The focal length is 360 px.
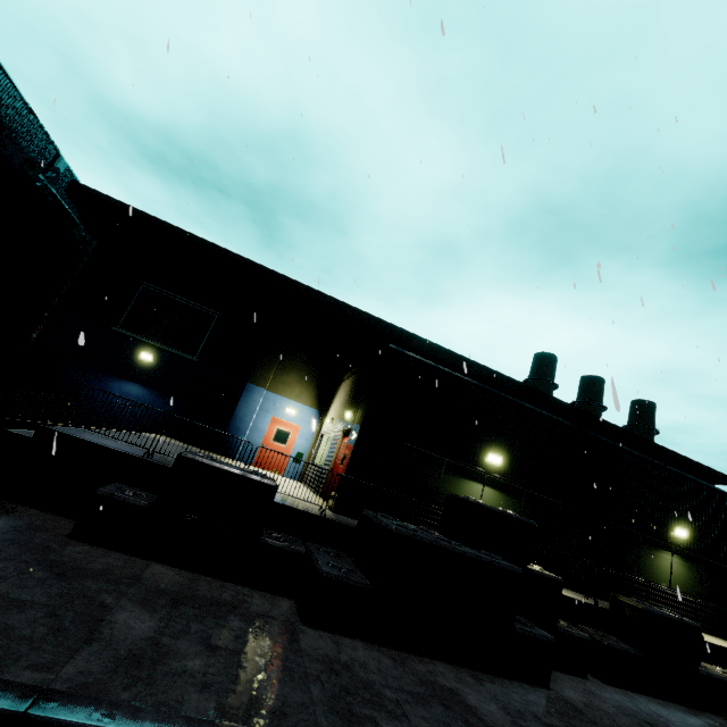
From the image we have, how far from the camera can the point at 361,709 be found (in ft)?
13.9

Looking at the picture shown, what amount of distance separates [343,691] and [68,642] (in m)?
3.10

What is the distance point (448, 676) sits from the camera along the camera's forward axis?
5.87 metres

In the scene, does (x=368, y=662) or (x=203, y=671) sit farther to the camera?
(x=368, y=662)

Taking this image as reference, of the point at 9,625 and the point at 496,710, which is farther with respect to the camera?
the point at 496,710

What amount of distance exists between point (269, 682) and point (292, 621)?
179 centimetres

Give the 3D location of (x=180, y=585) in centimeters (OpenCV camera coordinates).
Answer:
(-290, 351, 575)

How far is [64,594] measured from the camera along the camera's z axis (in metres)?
4.44

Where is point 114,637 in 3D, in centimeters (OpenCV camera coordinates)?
(-272, 300, 397)

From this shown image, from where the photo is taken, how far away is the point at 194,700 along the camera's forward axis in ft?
11.4

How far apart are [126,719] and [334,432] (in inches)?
475

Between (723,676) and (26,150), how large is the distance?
36.7 m

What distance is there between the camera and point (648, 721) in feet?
22.7

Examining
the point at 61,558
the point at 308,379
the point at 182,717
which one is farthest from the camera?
the point at 308,379

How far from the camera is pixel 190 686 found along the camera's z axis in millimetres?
3643

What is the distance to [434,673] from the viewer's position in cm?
582

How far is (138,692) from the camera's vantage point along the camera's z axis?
11.0ft

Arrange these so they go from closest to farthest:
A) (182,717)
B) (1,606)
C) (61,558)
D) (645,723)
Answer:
(182,717)
(1,606)
(61,558)
(645,723)

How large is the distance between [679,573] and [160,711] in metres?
17.0

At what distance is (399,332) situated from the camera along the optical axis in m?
19.8

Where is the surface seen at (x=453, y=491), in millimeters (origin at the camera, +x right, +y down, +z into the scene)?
(2777, 3930, 11180)

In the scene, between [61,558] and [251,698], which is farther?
[61,558]

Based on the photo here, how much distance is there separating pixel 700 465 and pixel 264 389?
28514 millimetres
